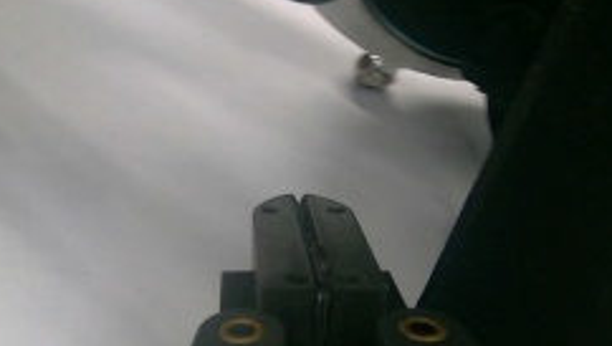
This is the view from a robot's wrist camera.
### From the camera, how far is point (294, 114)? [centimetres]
about 15.7cm

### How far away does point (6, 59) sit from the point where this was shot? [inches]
about 6.2in

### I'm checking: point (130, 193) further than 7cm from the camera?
yes

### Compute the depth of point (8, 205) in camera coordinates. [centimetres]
about 12.6cm

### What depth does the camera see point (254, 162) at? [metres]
about 0.144m

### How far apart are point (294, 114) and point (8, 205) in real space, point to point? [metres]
about 0.079m

